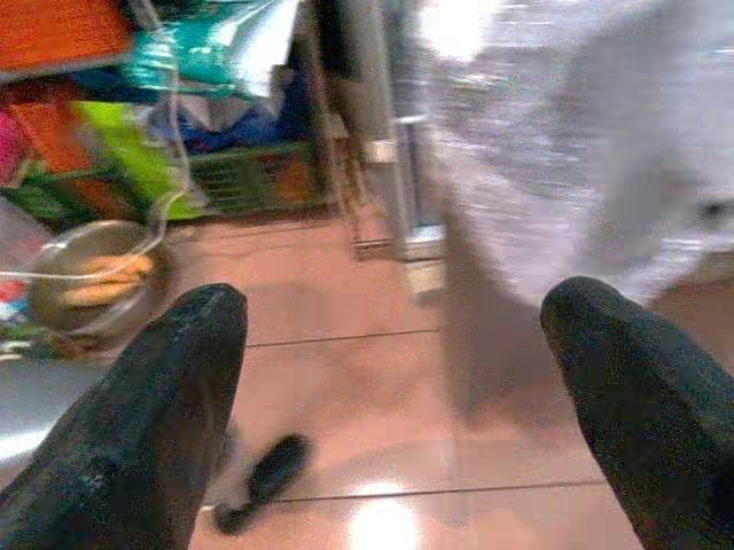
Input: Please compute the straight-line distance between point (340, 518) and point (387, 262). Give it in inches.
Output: 20.5
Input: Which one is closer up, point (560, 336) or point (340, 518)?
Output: point (560, 336)
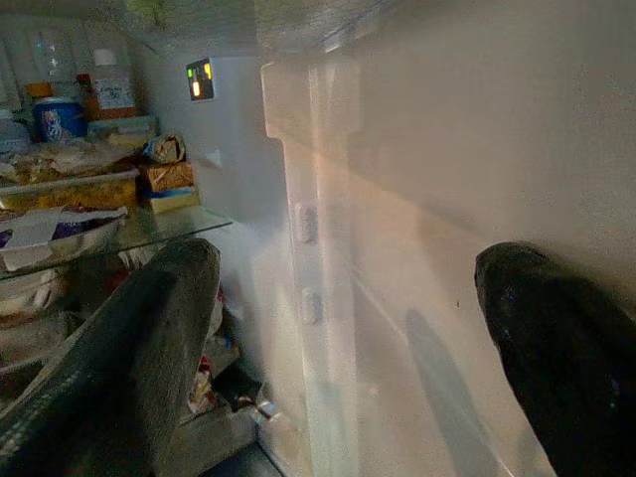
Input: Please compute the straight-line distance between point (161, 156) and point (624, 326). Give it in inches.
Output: 23.1
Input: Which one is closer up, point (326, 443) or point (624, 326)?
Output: point (624, 326)
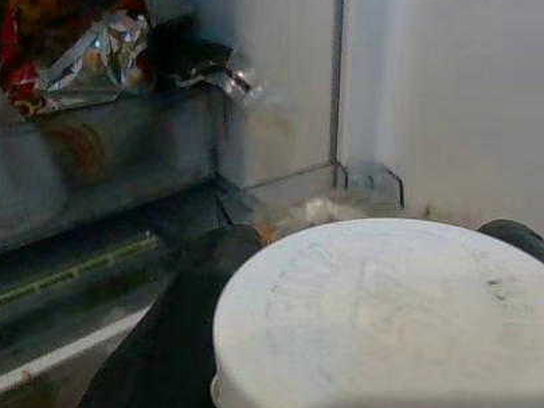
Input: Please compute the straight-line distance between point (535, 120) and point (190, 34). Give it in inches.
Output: 12.5
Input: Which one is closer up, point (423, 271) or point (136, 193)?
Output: point (423, 271)
